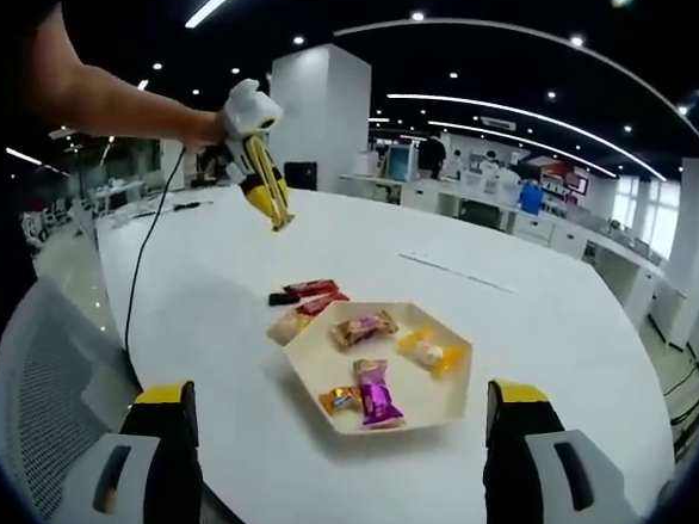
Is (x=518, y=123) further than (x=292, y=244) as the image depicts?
Yes

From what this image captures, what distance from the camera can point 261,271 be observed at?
1.587 feet

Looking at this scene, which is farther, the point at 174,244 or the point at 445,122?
the point at 445,122

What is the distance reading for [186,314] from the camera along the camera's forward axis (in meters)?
0.33

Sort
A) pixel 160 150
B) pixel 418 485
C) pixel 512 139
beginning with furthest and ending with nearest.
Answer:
pixel 512 139, pixel 160 150, pixel 418 485

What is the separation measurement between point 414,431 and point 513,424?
0.572 ft

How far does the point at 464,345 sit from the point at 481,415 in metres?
0.09

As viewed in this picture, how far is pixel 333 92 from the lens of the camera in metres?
2.48

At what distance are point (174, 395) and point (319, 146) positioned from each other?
2.95 meters

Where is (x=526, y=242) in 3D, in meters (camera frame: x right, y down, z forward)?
(0.764, -0.091, 0.892)

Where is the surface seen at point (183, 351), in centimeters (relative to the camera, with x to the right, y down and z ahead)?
(-21.6, 11.4, 26.0)

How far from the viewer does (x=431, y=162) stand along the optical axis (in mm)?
3755

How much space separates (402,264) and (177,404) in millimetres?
534

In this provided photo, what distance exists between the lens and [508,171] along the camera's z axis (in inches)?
76.31

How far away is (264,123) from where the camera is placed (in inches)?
12.20

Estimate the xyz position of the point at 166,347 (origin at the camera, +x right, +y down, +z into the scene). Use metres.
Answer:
(-0.246, 0.113, 0.258)

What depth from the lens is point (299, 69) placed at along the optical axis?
2426 mm

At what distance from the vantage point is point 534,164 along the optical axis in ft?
15.15

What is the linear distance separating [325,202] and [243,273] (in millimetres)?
786

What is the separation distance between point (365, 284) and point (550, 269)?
658mm

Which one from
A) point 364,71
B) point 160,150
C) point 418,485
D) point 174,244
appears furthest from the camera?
point 160,150

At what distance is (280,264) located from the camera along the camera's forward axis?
0.52 m

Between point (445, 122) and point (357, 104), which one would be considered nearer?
point (357, 104)
